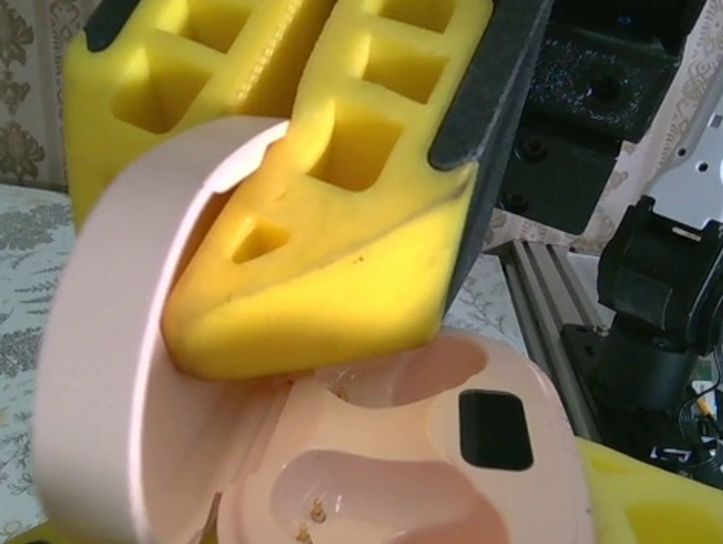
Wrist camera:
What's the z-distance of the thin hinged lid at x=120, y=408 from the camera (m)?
0.050m

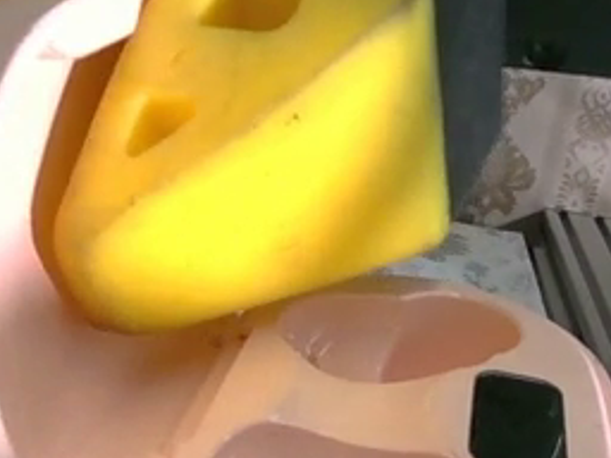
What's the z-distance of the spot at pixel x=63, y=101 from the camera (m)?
0.071m

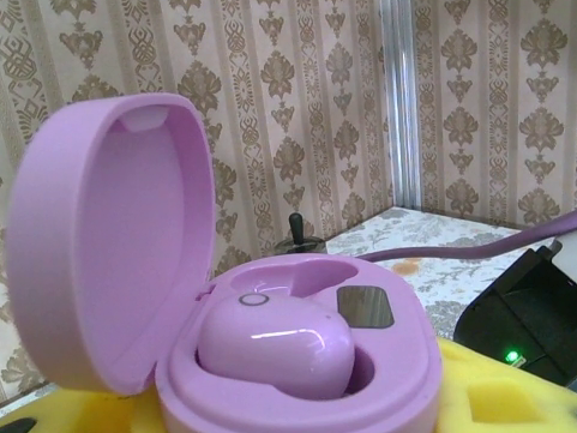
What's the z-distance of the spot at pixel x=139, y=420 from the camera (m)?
0.064m

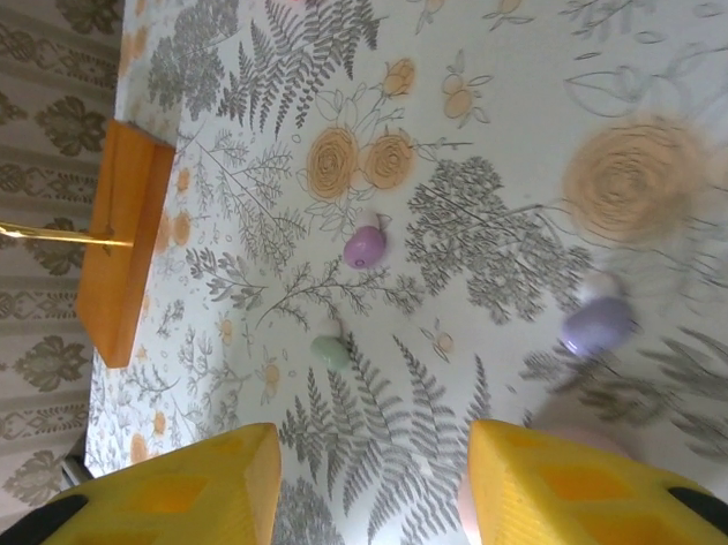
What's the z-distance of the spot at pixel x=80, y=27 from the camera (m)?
0.522m

